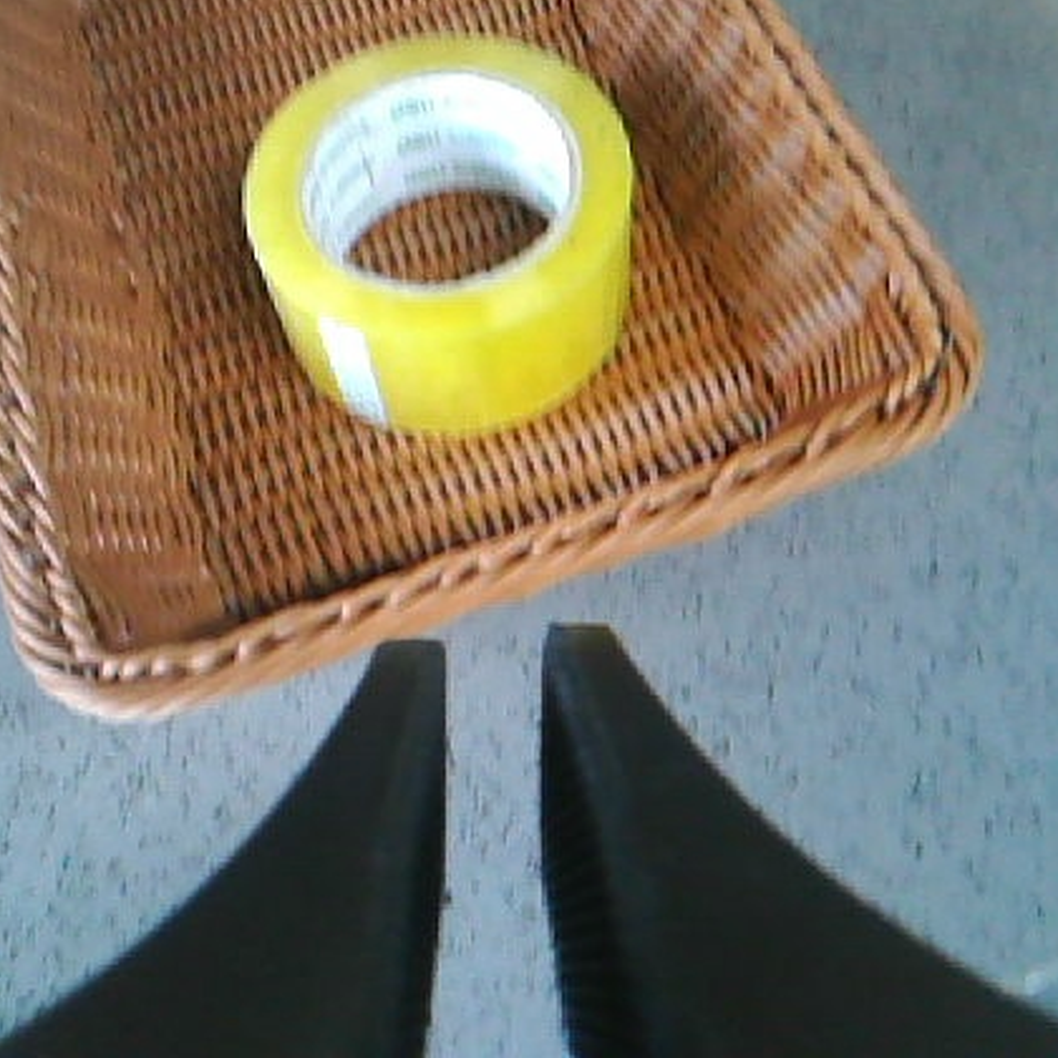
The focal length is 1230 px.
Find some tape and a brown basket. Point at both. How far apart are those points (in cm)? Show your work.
Tape: pixel (411, 119), depth ≈ 37.7 cm
Brown basket: pixel (210, 535), depth ≈ 35.0 cm
Difference across the image ≈ 13.5 cm
Depth difference = 37.7 - 35.0 = 2.7 cm
Total distance = √(difference across the image² + depth difference²) = √(13.5² + 2.7²) = 13.8 cm
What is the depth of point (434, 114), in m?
0.377
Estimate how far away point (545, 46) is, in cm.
43.6
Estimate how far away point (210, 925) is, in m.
0.069
